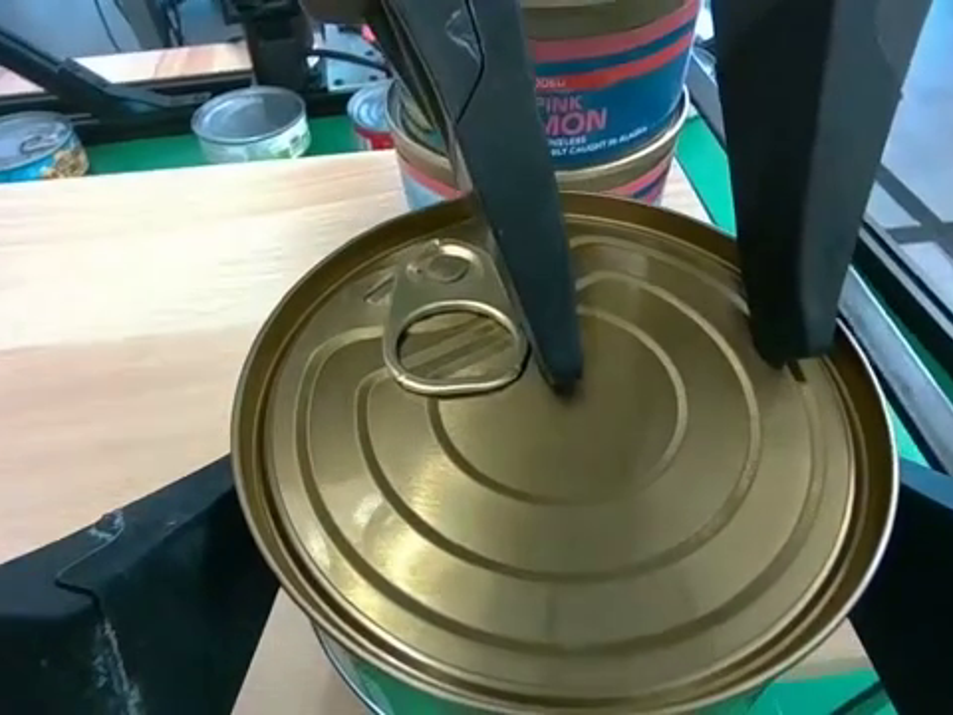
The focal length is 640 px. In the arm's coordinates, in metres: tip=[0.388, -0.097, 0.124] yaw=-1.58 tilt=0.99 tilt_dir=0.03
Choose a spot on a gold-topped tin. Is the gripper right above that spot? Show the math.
Gold-topped tin: pixel (566, 497)
Going straight down, the gripper lands at: (565, 468)
Error right in the image ≈ -0.002 m
Error up in the image ≈ -0.018 m
Image right, in the arm's axes = (cos(yaw), sin(yaw)) = (cos(-1.58), sin(-1.58)) = (-0.009, -1.000)
Image up, in the arm's axes = (-sin(yaw), cos(yaw)) = (1.000, -0.009)
Move = error right * image right + error up * image up = -0.002 * (-0.009, -1.000) + (-0.018) * (1.000, -0.009) = (-0.018, 0.002) m
Goal = tip + move = (0.388, -0.097) + (-0.018, 0.002) = (0.370, -0.095) m
Distance to move = sqrt((-0.018)^2 + 0.002^2) = 0.018 m
Lined up (within 0.02 m)? 0.018 < 0.02, so yes
